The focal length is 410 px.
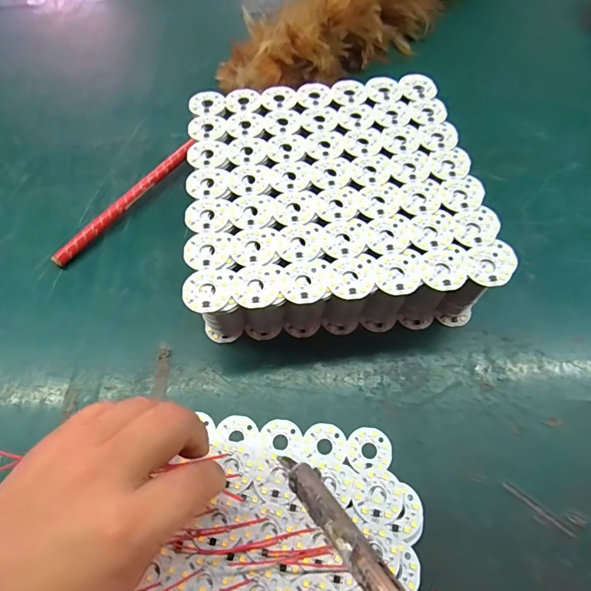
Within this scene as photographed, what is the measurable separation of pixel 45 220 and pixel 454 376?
378 mm

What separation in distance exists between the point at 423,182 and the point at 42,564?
1.009ft

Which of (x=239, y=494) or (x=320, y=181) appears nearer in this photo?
(x=239, y=494)

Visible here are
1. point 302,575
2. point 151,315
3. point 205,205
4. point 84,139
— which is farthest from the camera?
point 84,139

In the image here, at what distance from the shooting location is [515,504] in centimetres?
26.5

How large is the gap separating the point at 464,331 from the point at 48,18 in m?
0.633

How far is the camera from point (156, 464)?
189mm

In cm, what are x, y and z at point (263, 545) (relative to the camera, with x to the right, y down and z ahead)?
(-1.9, 14.5, 23.6)

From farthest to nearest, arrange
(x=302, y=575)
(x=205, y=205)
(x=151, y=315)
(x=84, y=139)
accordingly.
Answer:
(x=84, y=139), (x=151, y=315), (x=205, y=205), (x=302, y=575)

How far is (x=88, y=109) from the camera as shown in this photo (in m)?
0.445

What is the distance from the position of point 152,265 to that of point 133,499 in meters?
0.217

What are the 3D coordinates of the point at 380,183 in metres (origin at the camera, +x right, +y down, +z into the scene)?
(0.064, -0.084, 0.304)

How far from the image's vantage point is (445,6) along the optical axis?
0.557 m

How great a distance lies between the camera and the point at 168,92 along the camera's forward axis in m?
0.457

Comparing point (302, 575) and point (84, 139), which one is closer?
point (302, 575)

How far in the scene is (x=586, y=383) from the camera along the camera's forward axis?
30.3cm

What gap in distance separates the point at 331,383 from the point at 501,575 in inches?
6.13

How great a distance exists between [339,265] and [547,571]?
227mm

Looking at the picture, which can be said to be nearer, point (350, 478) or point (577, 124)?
point (350, 478)

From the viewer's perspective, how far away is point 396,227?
0.284 metres

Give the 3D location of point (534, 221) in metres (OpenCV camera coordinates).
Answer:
(0.222, -0.069, 0.378)

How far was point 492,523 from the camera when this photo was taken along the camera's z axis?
26.2 centimetres

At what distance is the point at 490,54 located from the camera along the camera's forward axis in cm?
50.1
